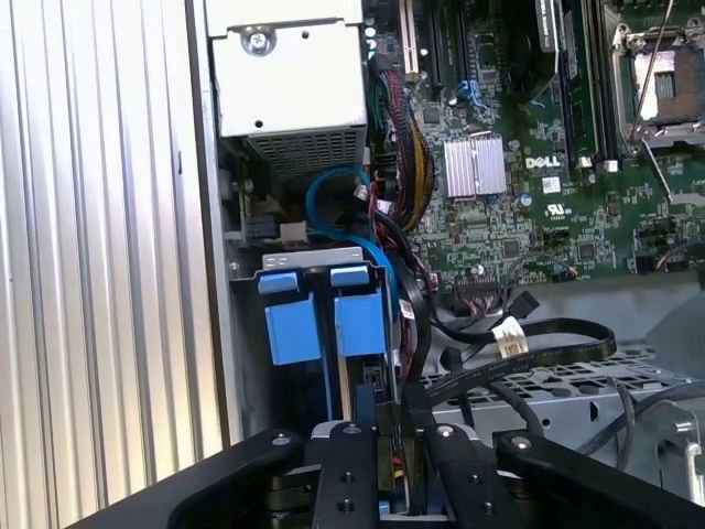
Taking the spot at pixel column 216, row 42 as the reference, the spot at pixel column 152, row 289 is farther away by 16 cm.
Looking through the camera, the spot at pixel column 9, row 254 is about 34 cm away.
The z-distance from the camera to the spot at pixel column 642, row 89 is 31 cm.
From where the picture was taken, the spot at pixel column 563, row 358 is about 18 cm away.
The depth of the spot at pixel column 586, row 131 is 31 cm.
